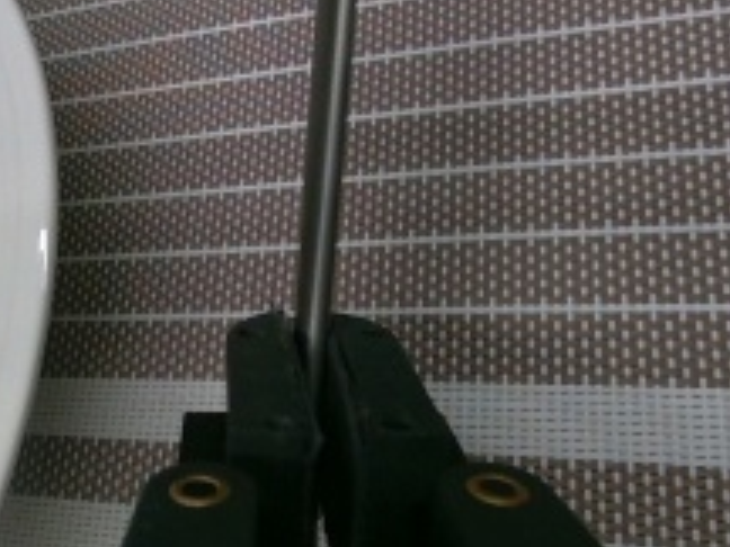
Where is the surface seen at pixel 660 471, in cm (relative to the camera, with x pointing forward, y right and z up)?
(11.0, 4.1, -2.8)

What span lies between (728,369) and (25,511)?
118mm

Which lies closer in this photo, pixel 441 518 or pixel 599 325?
pixel 441 518

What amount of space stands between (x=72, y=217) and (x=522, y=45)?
0.093 m

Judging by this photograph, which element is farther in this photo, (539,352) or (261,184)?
(261,184)

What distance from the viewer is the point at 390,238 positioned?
131 millimetres

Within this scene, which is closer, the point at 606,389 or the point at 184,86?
the point at 606,389

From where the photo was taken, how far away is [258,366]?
8.8cm

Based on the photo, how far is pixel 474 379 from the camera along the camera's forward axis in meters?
0.119

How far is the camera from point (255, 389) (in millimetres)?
83

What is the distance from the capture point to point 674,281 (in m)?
0.119

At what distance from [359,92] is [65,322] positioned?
72 millimetres

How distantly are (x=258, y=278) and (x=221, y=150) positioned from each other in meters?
0.029

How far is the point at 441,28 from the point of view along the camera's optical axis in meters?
0.145

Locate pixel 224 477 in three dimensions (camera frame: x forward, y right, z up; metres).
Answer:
(0.071, -0.014, -0.020)

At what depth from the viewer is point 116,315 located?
13.7 centimetres

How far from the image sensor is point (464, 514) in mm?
68

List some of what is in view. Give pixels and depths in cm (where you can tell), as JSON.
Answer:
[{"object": "striped placemat", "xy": [620, 173], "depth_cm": 12.7}, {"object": "metal utensil", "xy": [329, 123]}]
